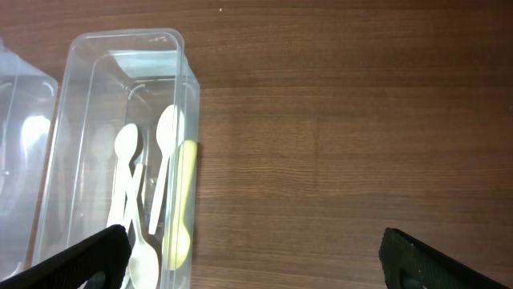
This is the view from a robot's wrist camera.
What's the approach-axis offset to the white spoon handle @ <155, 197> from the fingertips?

20.9 centimetres

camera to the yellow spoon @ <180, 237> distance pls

31.6 centimetres

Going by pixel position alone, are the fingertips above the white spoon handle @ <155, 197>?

no

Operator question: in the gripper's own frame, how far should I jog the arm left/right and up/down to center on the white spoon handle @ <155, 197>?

13.1 centimetres to the left, 13.4 centimetres down

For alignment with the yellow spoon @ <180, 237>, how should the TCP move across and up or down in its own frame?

9.0 centimetres to the left, 16.3 centimetres down

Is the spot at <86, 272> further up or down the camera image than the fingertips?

down

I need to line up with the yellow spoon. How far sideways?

9.0 centimetres to the left

